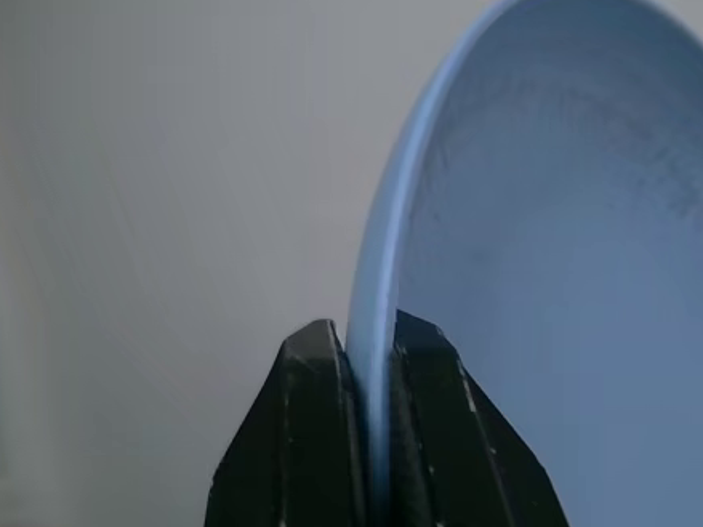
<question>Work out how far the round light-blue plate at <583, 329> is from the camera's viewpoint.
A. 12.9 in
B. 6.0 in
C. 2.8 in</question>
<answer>B.</answer>
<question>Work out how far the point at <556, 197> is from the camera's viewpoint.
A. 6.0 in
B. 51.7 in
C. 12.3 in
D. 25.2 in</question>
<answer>A.</answer>
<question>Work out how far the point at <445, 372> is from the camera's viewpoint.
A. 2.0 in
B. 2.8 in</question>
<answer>B.</answer>
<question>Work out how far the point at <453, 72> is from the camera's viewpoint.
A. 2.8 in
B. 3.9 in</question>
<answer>B.</answer>
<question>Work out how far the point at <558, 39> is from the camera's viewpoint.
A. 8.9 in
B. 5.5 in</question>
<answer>B.</answer>
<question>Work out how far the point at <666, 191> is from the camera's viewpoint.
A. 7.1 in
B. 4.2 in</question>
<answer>A.</answer>
